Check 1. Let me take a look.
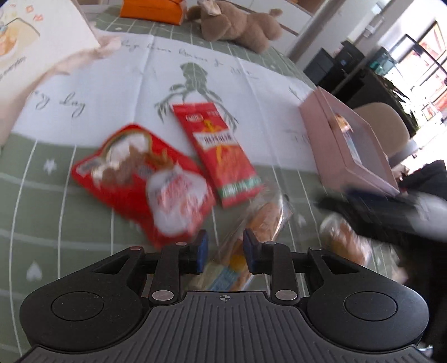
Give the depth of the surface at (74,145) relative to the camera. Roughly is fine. ~168 mm
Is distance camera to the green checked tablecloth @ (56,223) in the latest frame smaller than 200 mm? yes
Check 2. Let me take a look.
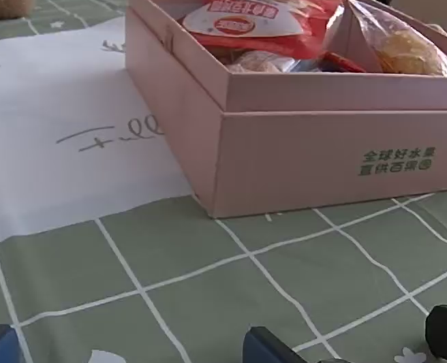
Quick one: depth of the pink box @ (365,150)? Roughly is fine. ~232 mm
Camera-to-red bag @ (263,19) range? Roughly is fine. ~282 mm
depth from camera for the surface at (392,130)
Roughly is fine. ~232 mm
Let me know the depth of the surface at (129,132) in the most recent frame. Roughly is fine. ~286 mm
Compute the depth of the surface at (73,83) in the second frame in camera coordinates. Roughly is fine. ~343 mm
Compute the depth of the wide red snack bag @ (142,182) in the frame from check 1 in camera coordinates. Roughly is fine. ~161 mm
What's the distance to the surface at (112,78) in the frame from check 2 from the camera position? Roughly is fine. ~358 mm
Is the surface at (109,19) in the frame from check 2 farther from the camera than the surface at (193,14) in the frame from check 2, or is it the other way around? the surface at (109,19) in the frame from check 2
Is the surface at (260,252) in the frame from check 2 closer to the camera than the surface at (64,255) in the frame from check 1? no
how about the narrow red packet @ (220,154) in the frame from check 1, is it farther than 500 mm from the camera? no
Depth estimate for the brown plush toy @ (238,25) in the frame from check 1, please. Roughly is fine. ~382 mm
